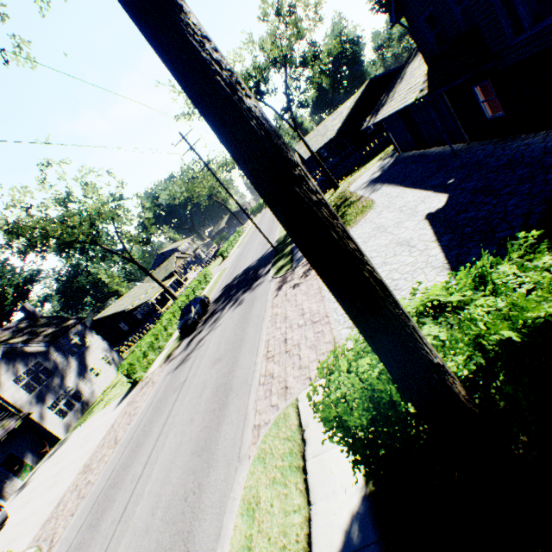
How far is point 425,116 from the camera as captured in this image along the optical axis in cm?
1644

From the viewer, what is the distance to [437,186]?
41.5 feet

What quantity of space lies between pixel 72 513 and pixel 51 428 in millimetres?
16080

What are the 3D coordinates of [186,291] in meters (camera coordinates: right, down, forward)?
(-10.59, 1.79, 32.75)

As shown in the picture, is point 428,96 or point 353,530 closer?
point 353,530

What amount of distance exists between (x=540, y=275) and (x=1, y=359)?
33420 mm

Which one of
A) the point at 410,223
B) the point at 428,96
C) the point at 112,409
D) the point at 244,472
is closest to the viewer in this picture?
the point at 244,472

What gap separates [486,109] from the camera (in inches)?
473

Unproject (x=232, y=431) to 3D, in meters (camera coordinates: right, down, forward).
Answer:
(-1.33, 4.75, 8.41)

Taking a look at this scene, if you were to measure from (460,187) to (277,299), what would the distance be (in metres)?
9.59

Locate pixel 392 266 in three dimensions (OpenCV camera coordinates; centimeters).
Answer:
(412, -32, 981)

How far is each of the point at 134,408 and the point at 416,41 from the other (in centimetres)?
2445

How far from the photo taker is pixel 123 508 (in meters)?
9.06

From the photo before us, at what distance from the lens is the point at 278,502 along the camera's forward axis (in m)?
5.48

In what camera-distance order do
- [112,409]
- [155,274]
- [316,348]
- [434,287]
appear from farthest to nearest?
[155,274] > [112,409] > [316,348] > [434,287]

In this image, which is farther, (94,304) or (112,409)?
(94,304)

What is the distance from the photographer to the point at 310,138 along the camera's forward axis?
3728 centimetres

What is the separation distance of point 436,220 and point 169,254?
74.3m

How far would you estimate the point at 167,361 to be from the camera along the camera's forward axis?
2006 centimetres

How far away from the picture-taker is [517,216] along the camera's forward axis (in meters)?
7.54

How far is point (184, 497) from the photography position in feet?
24.8

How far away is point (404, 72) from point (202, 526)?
2675cm
